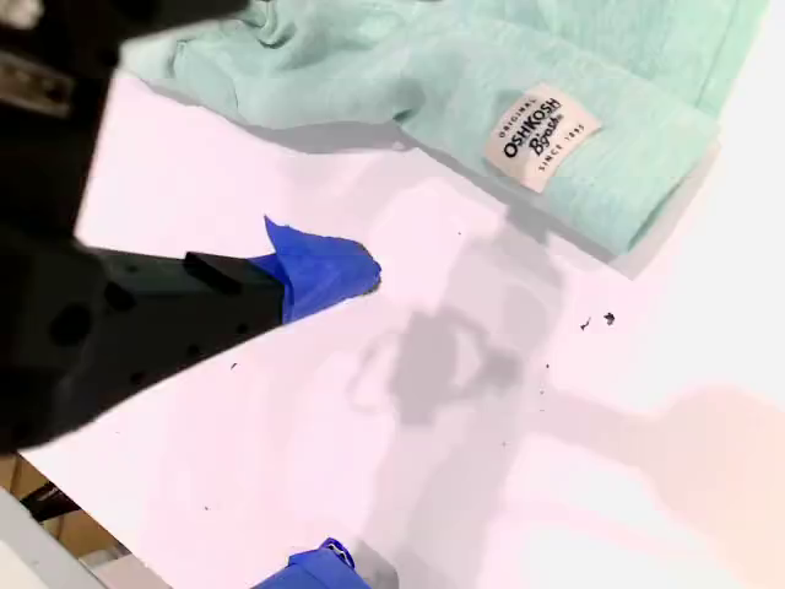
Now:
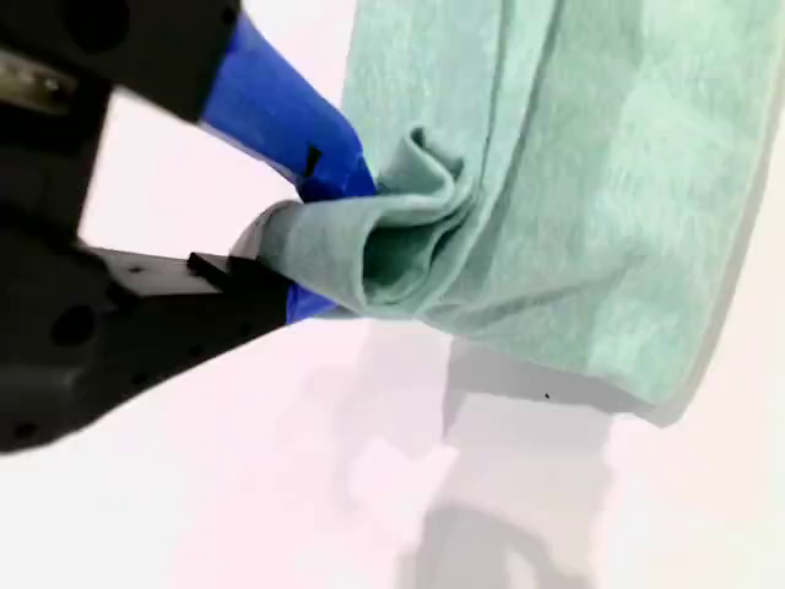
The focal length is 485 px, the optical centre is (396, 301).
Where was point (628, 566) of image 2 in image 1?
[298, 200]
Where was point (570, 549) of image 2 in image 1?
[280, 199]
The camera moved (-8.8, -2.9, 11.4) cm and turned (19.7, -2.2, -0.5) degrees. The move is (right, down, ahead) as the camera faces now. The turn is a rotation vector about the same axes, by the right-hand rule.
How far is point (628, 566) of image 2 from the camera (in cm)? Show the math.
In image 1: (298, 200)
Lens distortion: small
With the camera's turn undone = (298, 200) rotated by (-19.7, 2.2, 0.5) degrees = (319, 368)
Disparity in x = 319 - 628 = -309 px
Pixels from centre = 319 - 396 = -77 px
Depth = (focal length × move right - pixels from centre × move ahead) / disparity = (485 × (-8.8) - (-77) × 11.4) / (-309) = (-4268 - (-877.8)) / (-309) = -3390.2 / (-309) = 11.0 cm
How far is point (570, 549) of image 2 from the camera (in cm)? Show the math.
In image 1: (280, 199)
Lens distortion: small
With the camera's turn undone = (280, 199) rotated by (-19.7, 2.2, 0.5) degrees = (301, 367)
Disparity in x = 301 - 570 = -269 px
Pixels from centre = 301 - 396 = -95 px
Depth = (focal length × move right - pixels from centre × move ahead) / disparity = (485 × (-8.8) - (-95) × 11.4) / (-269) = (-4268 - (-1083)) / (-269) = -3185 / (-269) = 11.8 cm
